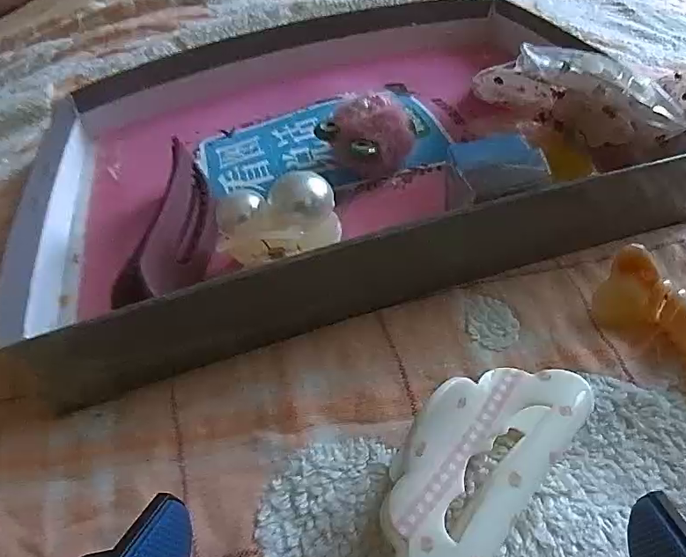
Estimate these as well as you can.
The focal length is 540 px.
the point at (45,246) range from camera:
8.8 in
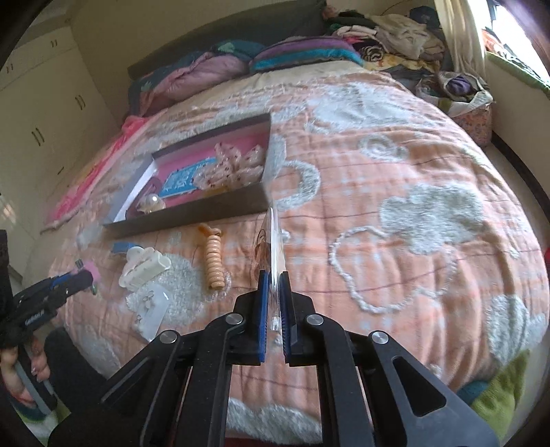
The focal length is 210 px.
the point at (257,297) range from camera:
3.5 in
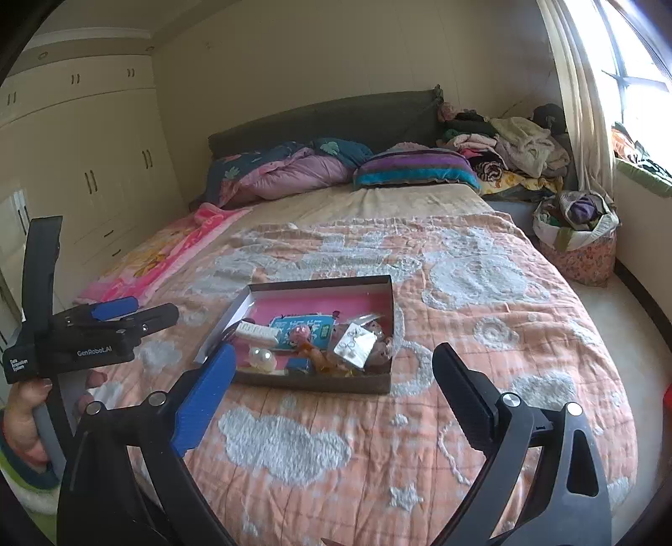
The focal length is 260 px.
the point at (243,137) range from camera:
81.5 in
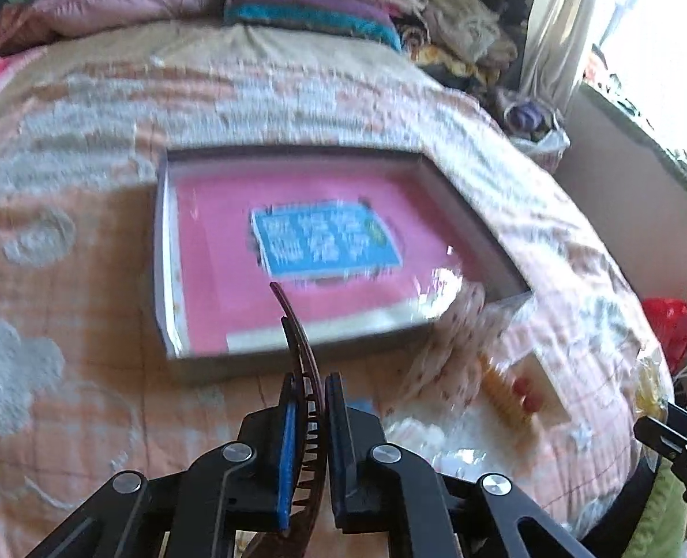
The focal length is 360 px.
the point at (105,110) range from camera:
15.1 in
